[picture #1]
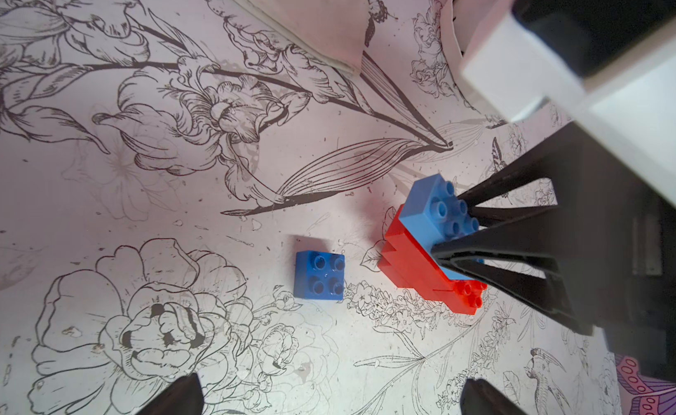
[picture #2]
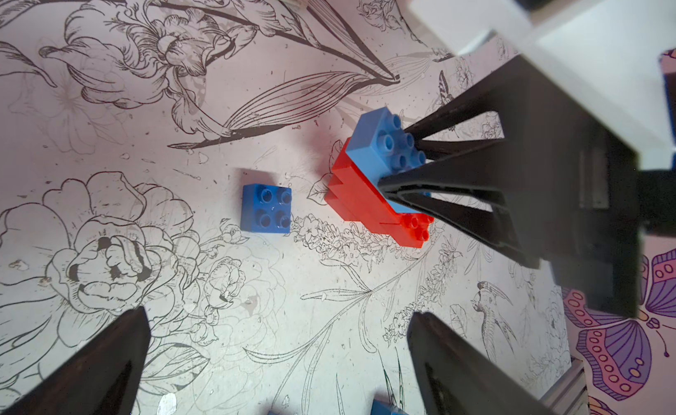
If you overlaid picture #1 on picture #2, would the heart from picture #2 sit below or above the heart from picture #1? Above
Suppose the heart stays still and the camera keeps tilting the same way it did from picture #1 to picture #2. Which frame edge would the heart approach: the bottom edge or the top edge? The top edge
